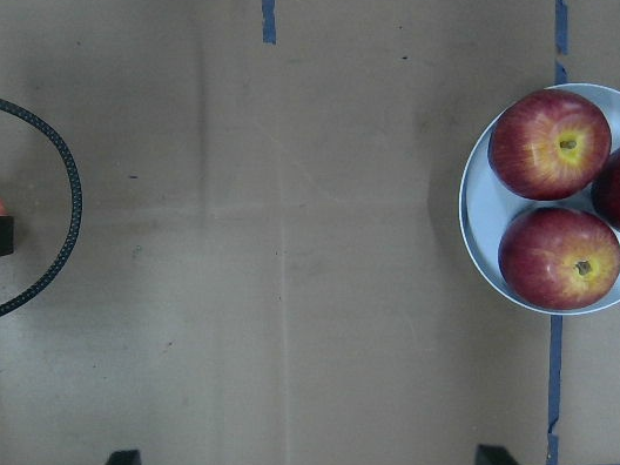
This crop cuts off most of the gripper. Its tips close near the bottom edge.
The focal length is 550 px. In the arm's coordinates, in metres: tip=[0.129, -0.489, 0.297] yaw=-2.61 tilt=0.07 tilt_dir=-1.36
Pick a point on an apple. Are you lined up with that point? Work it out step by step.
Apple: at (550, 143)
Going straight down, the gripper lands at: (274, 322)
Offset right in the image ≈ 0.185 m
Offset up in the image ≈ 0.129 m
Image right, in the arm's axes = (cos(yaw), sin(yaw)) = (cos(-2.61), sin(-2.61)) = (-0.862, -0.507)
Image up, in the arm's axes = (-sin(yaw), cos(yaw)) = (0.507, -0.862)
Move = offset right × image right + offset up × image up = 0.185 × (-0.862, -0.507) + 0.129 × (0.507, -0.862) = (-0.094, -0.205) m
Target = tip + move = (0.129, -0.489) + (-0.094, -0.205) = (0.035, -0.694) m
Distance to move = √((-0.094)² + (-0.205)²) = 0.226 m
Lined up (within 0.02 m)? 0.226 ≥ 0.02, so no
